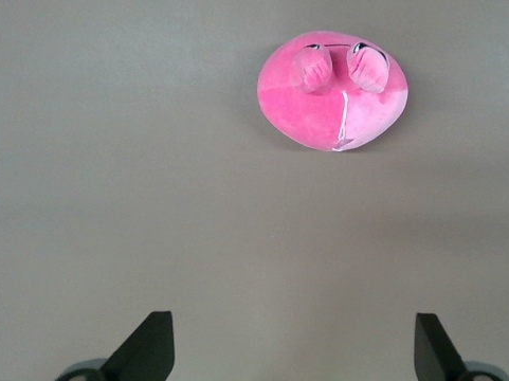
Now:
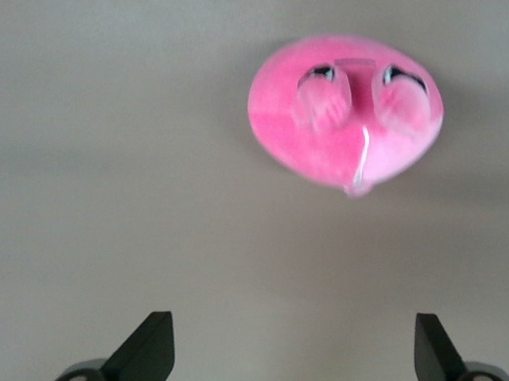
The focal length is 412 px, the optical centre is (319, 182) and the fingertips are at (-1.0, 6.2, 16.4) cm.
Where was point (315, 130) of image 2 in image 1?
[306, 87]
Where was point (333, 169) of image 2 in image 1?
[323, 129]
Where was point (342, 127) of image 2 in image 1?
[327, 88]
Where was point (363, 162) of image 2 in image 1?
[344, 119]
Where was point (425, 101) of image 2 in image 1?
[385, 64]
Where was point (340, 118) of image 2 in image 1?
[323, 75]
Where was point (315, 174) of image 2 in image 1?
[310, 136]
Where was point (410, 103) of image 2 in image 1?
[372, 63]
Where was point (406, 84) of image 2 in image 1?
[370, 51]
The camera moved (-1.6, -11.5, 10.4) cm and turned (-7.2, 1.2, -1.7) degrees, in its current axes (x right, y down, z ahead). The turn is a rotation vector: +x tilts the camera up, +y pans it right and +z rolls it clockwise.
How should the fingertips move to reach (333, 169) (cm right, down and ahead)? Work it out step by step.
Match in image 1: (323, 129)
Lens distortion: small
With the camera's turn undone = (323, 129) rotated by (7.2, -1.2, 1.7) degrees = (317, 75)
Disparity in y = 75 - 169 = -94 px
Pixels from centre = 75 - 182 = -107 px
Depth = (focal length * move down - pixels from centre * move ahead) / disparity = (412 * (-11.5) - (-107) * 10.4) / (-94) = (-4738 - (-1112.8)) / (-94) = -3625.2 / (-94) = 38.6 cm
Right of the camera = (x - centre x) * depth / focal length = (333 - 319) * 38.6 / 412 = 1.3 cm
Down from the camera = (y - centre y) * depth / focal length = (169 - 182) * 38.6 / 412 = -1.2 cm
Offset = (right, down, depth) - fingertips = (1.3, -1.2, 38.6) - (-1.0, 6.2, 16.4) = (2.3, -7.4, 22.2) cm
Between the fingers? no
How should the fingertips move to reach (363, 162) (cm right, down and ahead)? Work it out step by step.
Match in image 1: (344, 119)
Lens distortion: small
With the camera's turn undone = (344, 119) rotated by (7.2, -1.2, 1.7) degrees = (339, 65)
Disparity in y = 65 - 162 = -97 px
Pixels from centre = 65 - 182 = -117 px
Depth = (focal length * move down - pixels from centre * move ahead) / disparity = (412 * (-11.5) - (-117) * 10.4) / (-97) = (-4738 - (-1216.8)) / (-97) = -3521.2 / (-97) = 36.3 cm
Right of the camera = (x - centre x) * depth / focal length = (363 - 319) * 36.3 / 412 = 3.9 cm
Down from the camera = (y - centre y) * depth / focal length = (162 - 182) * 36.3 / 412 = -1.8 cm
Offset = (right, down, depth) - fingertips = (3.9, -1.8, 36.3) - (-1.0, 6.2, 16.4) = (4.9, -8.0, 19.9) cm
Between the fingers? no
